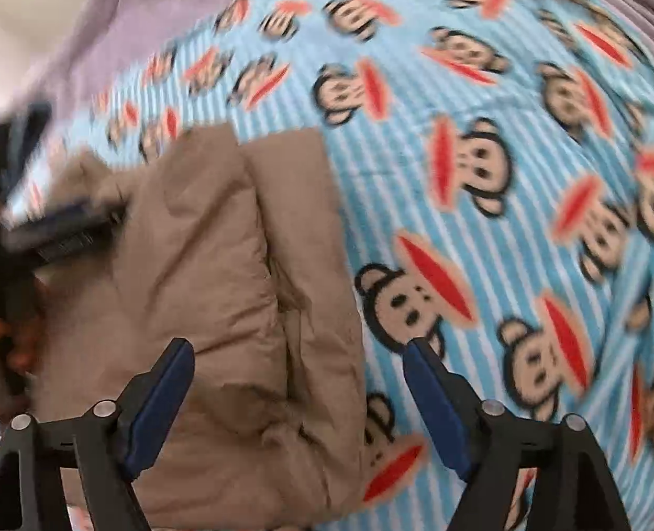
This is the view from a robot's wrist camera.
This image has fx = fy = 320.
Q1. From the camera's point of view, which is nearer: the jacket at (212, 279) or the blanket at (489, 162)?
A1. The nearer one is the jacket.

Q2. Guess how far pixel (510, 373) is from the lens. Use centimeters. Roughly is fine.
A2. Pixel (510, 373) sits about 18 cm away.

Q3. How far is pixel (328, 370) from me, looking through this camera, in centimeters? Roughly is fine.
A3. 16 cm or so.

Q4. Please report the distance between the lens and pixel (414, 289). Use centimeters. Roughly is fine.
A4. Close to 21 cm.

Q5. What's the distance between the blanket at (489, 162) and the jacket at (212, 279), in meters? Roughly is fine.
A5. It comes to 0.21 m.

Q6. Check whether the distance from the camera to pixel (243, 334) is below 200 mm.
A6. Yes.

